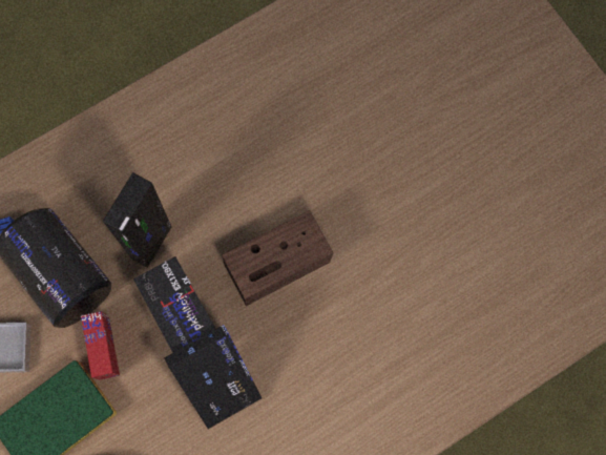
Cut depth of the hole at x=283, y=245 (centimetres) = 1.0
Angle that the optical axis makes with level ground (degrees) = 75
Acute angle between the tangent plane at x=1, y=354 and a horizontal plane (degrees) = 0
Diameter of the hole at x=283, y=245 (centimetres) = 0.9
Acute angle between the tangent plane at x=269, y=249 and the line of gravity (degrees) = 90
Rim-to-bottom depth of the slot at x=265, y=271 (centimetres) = 1.6
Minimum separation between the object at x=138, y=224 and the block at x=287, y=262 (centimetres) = 7.2
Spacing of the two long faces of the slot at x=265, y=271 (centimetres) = 0.9
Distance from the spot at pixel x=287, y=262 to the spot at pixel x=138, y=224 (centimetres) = 16.6
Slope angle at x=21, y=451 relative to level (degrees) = 0
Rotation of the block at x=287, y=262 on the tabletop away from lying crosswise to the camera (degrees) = 28
